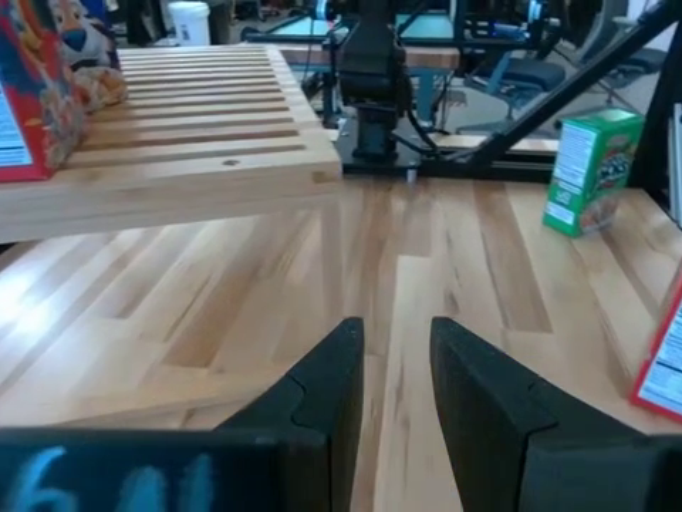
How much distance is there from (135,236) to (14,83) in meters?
0.317

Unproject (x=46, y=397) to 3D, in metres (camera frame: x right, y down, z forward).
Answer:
(-0.204, 0.098, 0.325)

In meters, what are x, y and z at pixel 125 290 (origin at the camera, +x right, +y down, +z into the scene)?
(-0.195, 0.032, 0.426)

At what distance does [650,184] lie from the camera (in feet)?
1.879

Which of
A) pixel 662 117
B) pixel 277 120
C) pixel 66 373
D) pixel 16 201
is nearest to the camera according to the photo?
pixel 16 201

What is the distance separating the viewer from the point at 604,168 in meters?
0.454

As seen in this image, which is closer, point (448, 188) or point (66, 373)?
point (66, 373)

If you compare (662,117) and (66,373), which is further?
(662,117)

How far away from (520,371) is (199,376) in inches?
11.85

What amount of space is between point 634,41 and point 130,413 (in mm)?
617

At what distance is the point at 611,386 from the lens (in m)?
0.317

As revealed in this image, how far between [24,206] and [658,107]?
63.7 cm

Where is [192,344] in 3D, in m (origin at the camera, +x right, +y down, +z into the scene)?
(-0.116, 0.070, 0.365)

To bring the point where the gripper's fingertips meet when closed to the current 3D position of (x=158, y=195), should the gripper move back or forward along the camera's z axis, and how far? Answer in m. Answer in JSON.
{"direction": "forward", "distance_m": 0.122}

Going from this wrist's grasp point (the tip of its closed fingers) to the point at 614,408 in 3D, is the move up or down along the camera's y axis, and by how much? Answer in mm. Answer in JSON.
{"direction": "down", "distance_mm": 83}

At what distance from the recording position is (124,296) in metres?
0.420

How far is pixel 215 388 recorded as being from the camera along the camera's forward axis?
0.323m

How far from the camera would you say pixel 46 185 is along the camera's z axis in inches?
8.66

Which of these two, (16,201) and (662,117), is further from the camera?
(662,117)

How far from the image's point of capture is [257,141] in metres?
0.265

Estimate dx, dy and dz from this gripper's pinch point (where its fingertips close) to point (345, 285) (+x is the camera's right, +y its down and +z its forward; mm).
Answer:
(-10, 7, 322)

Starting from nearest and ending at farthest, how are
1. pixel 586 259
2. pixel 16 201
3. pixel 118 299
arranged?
1. pixel 16 201
2. pixel 118 299
3. pixel 586 259

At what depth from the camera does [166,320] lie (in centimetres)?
39.0

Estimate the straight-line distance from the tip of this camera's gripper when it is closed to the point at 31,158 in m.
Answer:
0.202

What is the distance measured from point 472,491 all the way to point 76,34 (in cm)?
34.7

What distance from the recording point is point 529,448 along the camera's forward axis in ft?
0.187

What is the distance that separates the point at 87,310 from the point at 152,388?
0.123m
